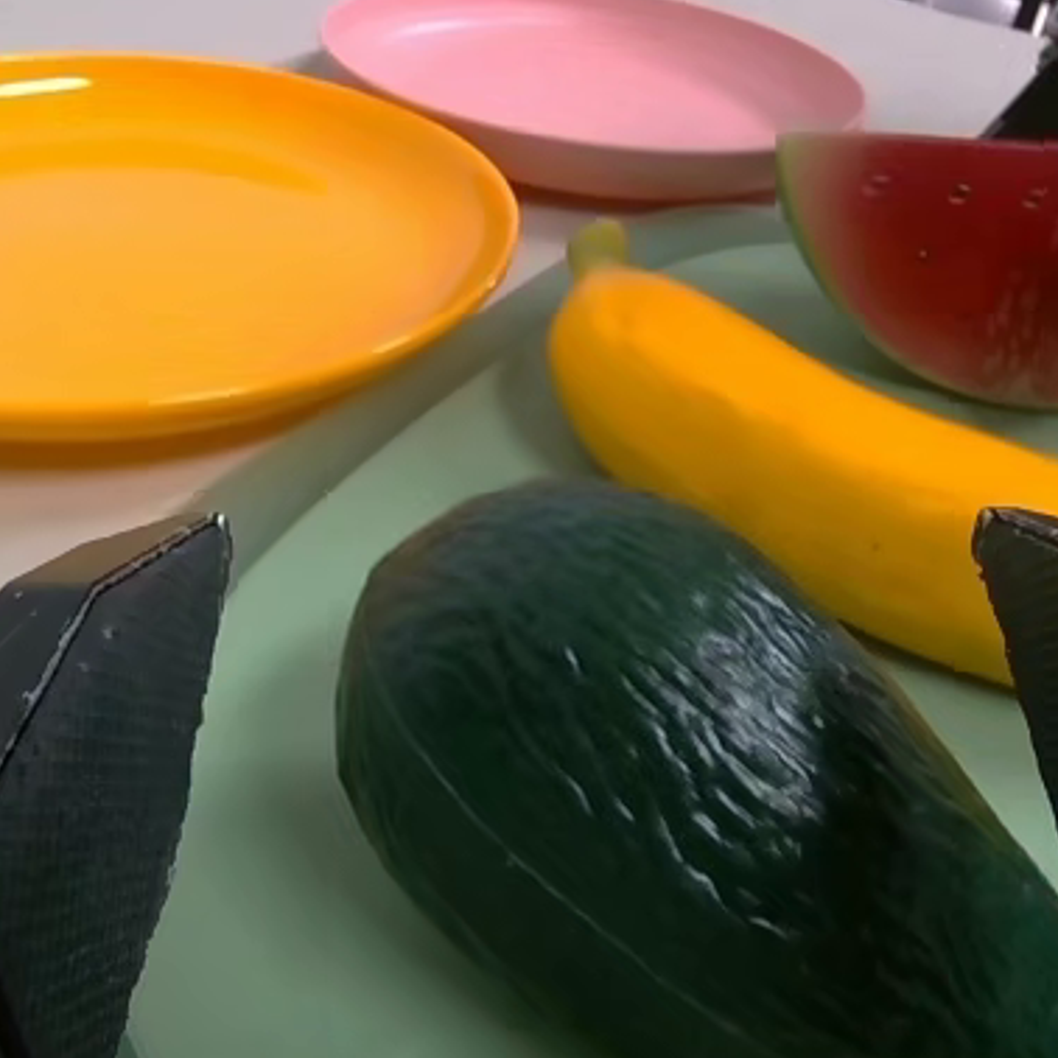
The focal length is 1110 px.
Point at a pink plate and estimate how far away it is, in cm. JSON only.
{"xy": [678, 82], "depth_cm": 43.8}
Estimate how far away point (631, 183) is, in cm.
32.1
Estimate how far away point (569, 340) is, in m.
0.212
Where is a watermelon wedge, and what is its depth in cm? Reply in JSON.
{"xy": [983, 258], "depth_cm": 22.9}
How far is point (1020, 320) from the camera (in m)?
0.229
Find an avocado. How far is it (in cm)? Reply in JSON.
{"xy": [633, 771], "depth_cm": 9.9}
